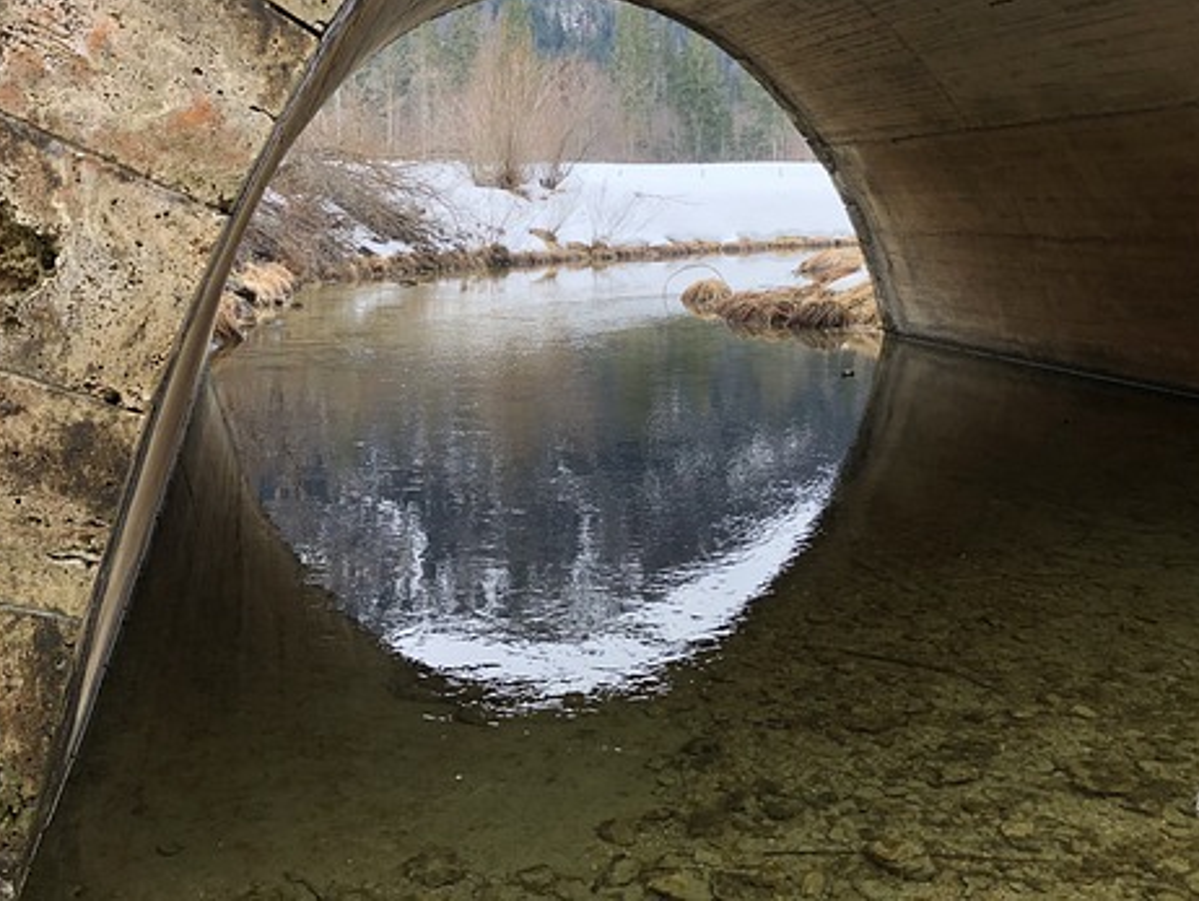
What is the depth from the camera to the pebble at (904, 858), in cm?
314.8
